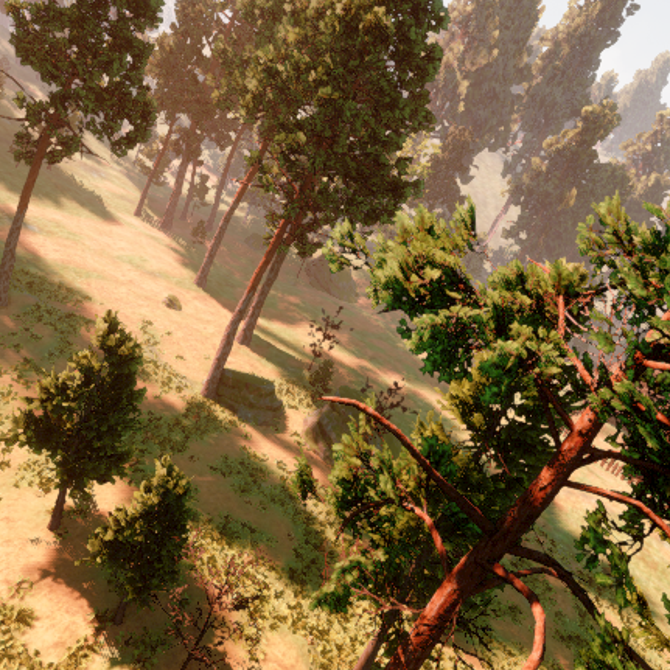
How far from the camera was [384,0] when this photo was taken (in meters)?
23.5

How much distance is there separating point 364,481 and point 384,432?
2355 cm

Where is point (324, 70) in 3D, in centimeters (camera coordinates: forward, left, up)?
(2331, 55, 1292)

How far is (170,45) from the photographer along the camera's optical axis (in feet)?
162

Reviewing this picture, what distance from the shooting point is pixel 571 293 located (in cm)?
882

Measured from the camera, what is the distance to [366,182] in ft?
90.6

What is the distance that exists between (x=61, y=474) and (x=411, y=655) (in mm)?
12642

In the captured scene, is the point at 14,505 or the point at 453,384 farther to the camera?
the point at 14,505

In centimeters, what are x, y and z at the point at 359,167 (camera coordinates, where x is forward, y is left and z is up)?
(2582, -128, 897)

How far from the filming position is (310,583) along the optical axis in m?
22.8

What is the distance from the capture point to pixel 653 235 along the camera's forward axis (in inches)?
167

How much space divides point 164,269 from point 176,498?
1380 inches

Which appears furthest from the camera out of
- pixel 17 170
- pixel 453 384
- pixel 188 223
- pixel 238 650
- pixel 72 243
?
pixel 188 223

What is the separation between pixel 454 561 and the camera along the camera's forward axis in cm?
1778

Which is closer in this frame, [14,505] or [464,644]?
[14,505]

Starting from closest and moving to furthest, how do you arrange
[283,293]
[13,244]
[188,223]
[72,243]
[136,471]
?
[136,471] → [13,244] → [72,243] → [283,293] → [188,223]

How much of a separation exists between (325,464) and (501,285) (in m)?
25.9

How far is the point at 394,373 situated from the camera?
50393mm

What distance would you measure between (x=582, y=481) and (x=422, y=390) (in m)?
15.1

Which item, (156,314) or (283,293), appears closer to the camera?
(156,314)

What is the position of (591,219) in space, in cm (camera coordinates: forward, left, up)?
(784, -398, 183)

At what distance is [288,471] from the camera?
97.9ft

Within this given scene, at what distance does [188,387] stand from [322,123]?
1868cm
